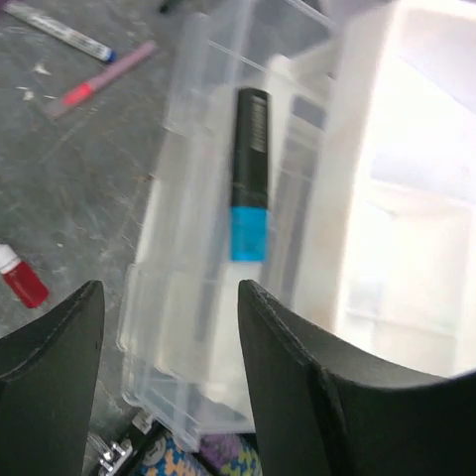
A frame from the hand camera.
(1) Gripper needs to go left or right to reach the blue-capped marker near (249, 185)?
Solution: right
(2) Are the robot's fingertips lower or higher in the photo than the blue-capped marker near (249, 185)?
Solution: lower
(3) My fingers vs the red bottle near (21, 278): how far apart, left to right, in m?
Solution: left 0.115
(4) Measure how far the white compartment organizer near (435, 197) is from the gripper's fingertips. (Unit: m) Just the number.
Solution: 0.151
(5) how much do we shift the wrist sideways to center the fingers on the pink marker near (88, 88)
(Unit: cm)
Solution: left 7.0
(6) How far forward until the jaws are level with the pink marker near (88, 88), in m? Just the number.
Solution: 0.239
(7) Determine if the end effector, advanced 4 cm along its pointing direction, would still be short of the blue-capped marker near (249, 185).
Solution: yes
